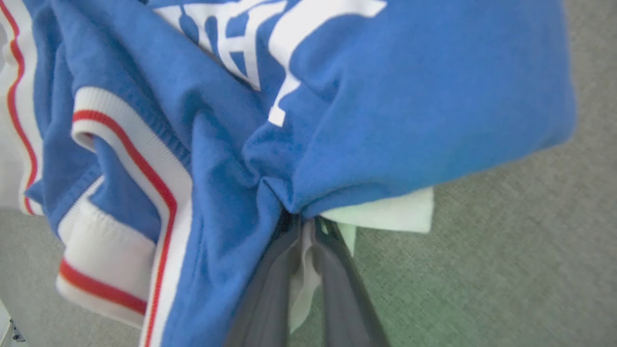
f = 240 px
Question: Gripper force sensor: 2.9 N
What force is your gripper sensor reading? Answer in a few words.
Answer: 2.9 N

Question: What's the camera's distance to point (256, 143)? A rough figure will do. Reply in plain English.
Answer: That's 83 millimeters.

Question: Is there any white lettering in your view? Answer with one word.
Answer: Yes

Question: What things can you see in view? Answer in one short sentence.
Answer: I can see a blue garment with white and red trim, a pale tag-like piece, dark gripper fingers and a grey surface.

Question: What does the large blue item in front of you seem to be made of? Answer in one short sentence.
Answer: It seems to be made of soft knitted fabric.

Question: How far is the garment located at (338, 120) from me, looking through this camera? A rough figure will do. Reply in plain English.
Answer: It's about 71 millimeters away.

